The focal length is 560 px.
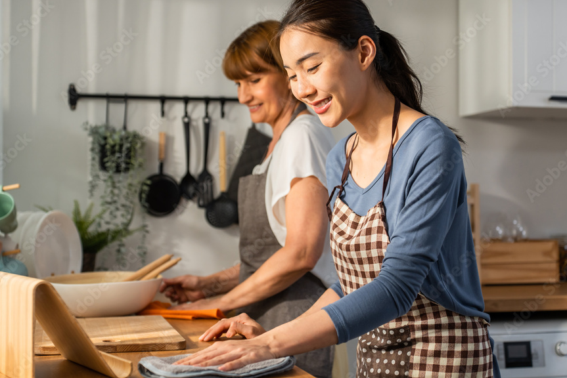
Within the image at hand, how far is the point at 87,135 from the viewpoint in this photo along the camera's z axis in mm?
2129

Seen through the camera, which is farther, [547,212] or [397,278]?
[547,212]

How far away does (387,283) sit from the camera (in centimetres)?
77

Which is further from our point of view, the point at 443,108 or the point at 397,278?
the point at 443,108

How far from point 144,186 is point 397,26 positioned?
128 centimetres

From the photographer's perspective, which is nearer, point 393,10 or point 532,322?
point 532,322

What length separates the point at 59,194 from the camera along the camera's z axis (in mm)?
2103

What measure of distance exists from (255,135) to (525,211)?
4.19 feet

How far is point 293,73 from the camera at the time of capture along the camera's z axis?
38.7 inches

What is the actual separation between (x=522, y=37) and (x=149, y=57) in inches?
57.6

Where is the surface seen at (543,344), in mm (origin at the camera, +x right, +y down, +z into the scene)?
(914, 546, 2000)

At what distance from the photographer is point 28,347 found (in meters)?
0.73

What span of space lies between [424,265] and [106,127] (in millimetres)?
1595

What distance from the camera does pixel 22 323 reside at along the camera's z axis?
74 centimetres

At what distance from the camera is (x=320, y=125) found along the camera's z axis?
1370mm

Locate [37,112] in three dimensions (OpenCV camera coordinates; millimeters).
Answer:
(-926, -288, 2085)

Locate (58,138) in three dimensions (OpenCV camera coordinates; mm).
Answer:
(-853, -193, 2104)

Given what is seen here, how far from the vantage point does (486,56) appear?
2.32 metres

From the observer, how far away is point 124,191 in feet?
6.96

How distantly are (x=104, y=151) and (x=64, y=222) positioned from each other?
509 millimetres

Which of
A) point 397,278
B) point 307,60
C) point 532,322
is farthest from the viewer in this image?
point 532,322

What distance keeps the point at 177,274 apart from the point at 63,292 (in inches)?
38.1

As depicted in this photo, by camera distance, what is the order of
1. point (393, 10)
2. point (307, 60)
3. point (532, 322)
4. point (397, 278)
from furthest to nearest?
point (393, 10) > point (532, 322) > point (307, 60) > point (397, 278)
